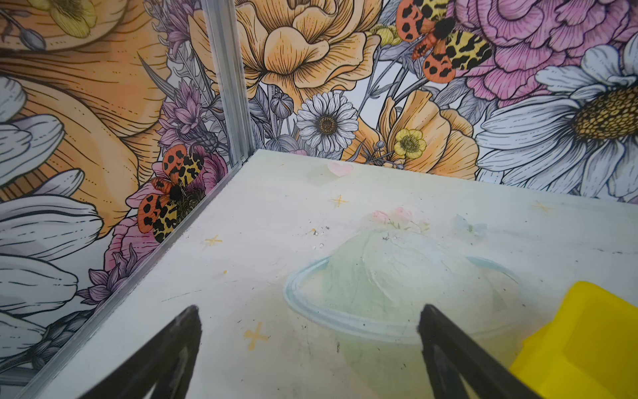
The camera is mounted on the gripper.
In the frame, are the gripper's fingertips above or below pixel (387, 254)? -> below
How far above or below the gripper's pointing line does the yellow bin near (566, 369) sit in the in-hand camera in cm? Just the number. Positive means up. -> -5.8
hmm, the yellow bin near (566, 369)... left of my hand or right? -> right
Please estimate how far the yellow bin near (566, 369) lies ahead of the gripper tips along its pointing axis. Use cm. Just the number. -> 1.2
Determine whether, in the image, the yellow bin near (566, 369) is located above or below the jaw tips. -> below
